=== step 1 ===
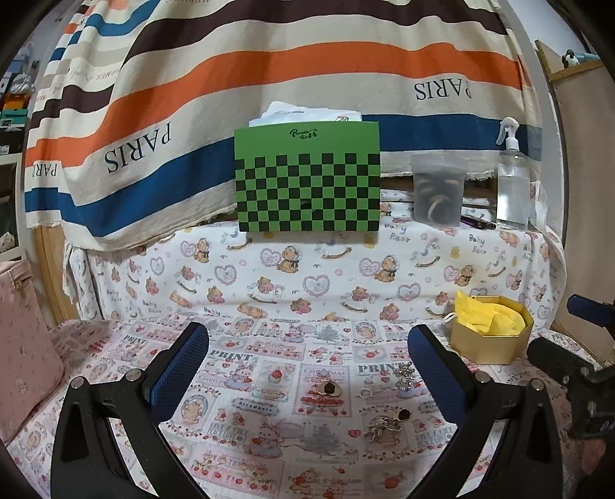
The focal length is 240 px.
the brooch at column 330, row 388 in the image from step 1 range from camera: 0.21 m
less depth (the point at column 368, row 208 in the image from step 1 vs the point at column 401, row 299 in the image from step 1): The point at column 368, row 208 in the image from step 1
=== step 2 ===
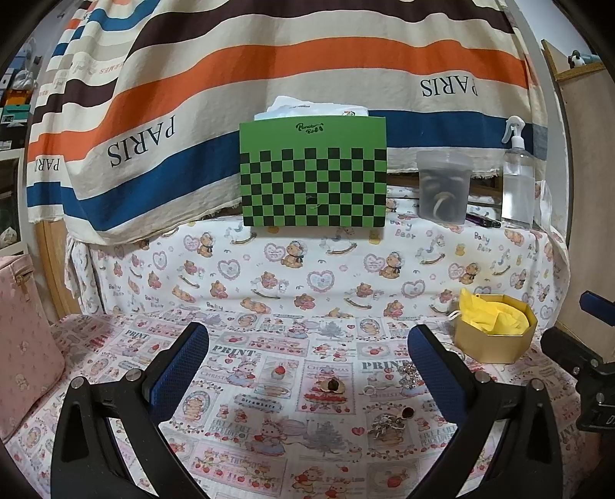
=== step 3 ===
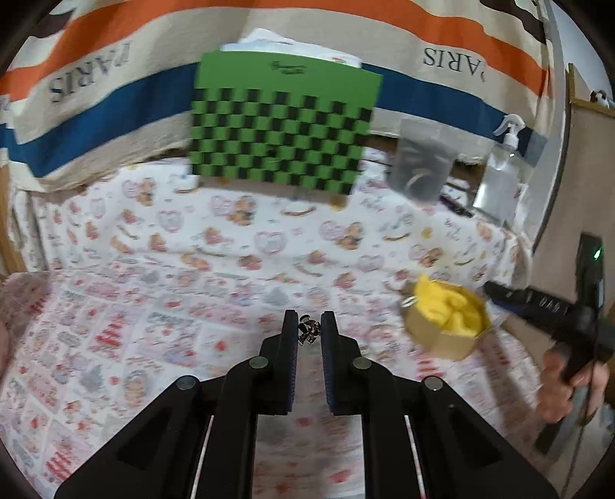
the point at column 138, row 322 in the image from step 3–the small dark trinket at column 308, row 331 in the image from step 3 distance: 0.20 m
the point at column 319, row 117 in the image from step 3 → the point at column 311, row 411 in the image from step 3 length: 0.26 m
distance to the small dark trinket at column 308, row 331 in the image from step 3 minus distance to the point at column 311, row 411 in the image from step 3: -0.04 m
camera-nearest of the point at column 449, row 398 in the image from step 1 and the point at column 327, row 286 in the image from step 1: The point at column 449, row 398 in the image from step 1
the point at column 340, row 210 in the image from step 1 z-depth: 0.27 m
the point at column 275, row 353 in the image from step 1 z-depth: 0.27 m
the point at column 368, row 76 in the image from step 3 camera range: 0.17 m
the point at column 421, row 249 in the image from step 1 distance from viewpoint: 0.30 m
